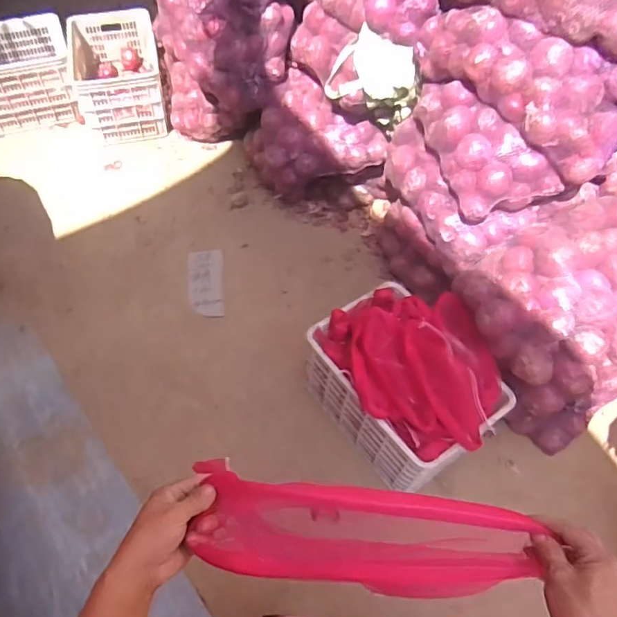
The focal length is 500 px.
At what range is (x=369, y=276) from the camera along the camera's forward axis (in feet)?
6.283

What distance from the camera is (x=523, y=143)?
1395 mm

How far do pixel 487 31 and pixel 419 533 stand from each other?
127.1 cm

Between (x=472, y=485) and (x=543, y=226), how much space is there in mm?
759

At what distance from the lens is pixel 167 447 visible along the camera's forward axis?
1.475 meters

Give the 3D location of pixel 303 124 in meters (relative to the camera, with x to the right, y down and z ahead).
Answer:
(-0.024, -0.624, 1.814)

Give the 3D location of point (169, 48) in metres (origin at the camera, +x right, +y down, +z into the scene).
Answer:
(-0.553, -1.003, 2.037)

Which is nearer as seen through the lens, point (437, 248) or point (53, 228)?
point (437, 248)

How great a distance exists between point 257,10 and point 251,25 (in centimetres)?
4.9

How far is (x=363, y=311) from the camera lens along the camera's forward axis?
1.455m

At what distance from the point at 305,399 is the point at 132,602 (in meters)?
1.183

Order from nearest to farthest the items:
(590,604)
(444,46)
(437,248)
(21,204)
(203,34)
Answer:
(590,604) → (444,46) → (437,248) → (203,34) → (21,204)

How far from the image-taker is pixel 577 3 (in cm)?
124.5

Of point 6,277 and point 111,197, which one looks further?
point 111,197

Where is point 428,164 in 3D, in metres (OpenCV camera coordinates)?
(0.352, -0.421, 1.588)

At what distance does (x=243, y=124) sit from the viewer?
7.056 feet

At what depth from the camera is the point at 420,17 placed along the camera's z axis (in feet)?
5.119

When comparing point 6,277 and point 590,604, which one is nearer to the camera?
point 590,604

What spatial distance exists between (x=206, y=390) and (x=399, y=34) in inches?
48.13

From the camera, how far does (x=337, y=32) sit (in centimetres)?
177.6

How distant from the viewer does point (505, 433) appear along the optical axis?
154.2cm

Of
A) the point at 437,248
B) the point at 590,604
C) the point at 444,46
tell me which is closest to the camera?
the point at 590,604

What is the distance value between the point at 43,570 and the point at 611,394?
161.4 centimetres
